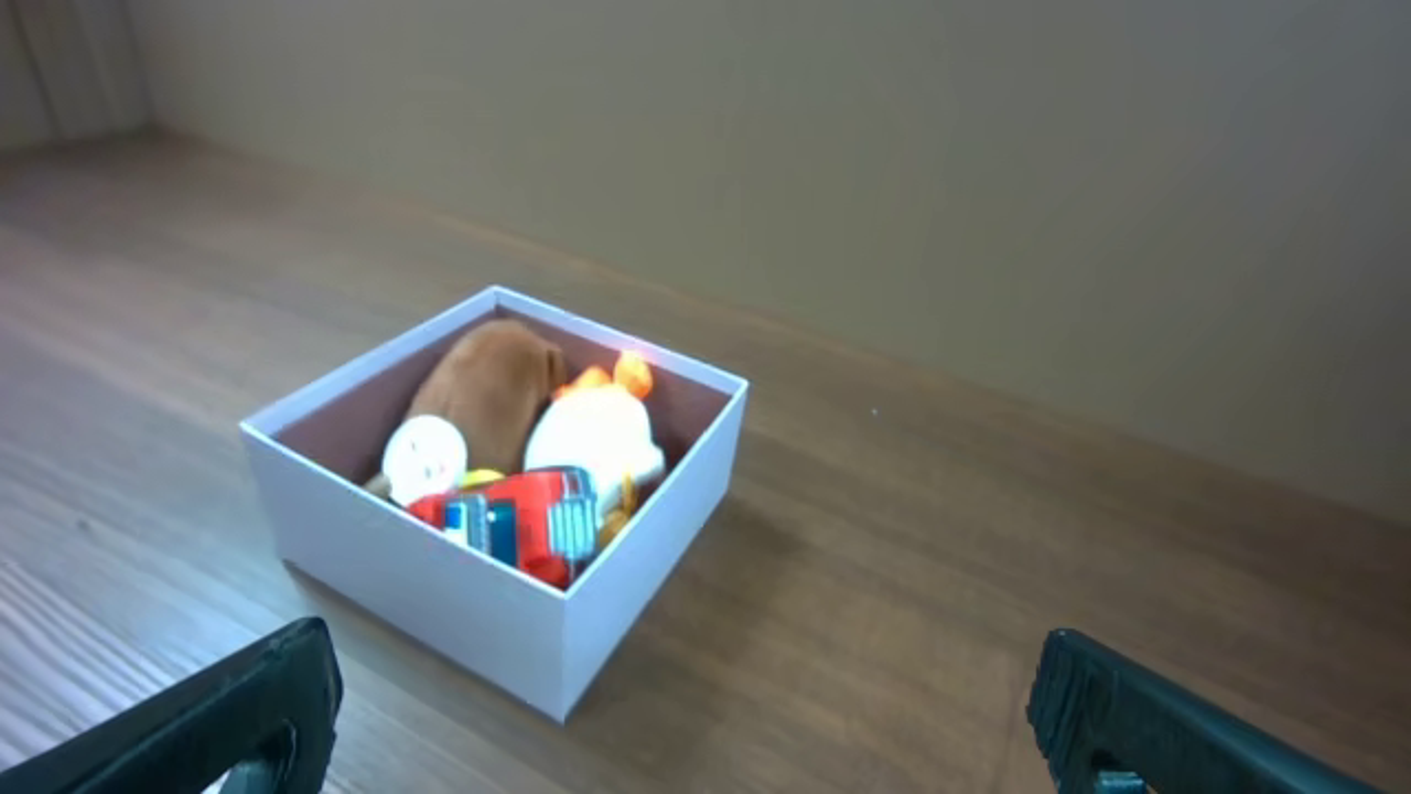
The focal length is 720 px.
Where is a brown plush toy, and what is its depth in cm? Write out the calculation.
Position in the image: (497, 376)
Edge pixels: (441, 360), (534, 422)
Span in the image = sqrt((534 - 441)^2 + (422 - 360)^2) = 112 px
True span ≈ 6.4 cm
Distance = focal length * true span / span in the image = 720 * 6.4 / 112 = 41.1 cm
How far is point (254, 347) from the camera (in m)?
0.545
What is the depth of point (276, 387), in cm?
50.8
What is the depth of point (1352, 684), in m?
0.414
